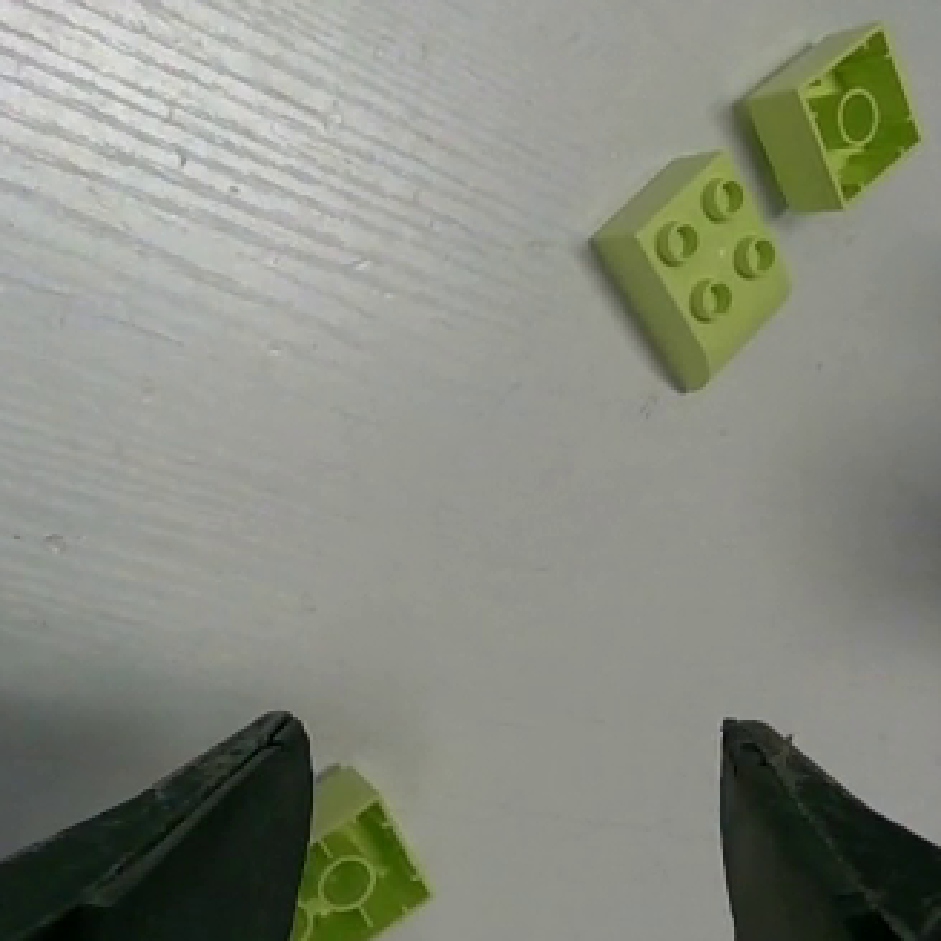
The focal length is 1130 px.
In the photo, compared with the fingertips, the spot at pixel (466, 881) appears lower.
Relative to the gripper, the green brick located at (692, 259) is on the right.
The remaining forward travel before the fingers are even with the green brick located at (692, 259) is 14.3 centimetres.
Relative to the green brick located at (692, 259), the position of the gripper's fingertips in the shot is lower.
